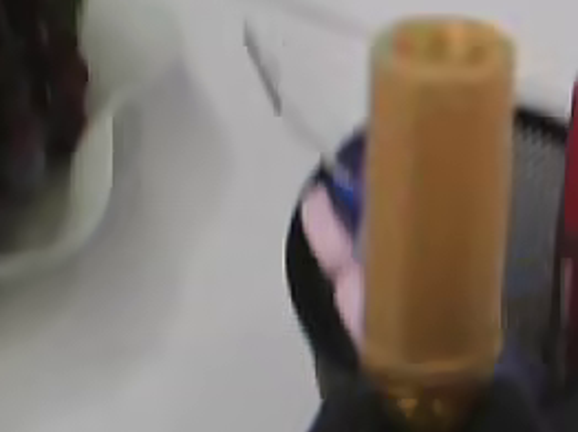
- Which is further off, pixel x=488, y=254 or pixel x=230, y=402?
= pixel x=230, y=402
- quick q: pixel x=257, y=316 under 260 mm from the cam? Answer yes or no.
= No
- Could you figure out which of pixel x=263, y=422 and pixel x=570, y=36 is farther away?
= pixel x=570, y=36
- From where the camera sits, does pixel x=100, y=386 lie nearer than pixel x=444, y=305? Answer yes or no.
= No
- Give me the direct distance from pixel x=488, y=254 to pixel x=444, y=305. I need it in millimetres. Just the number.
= 6
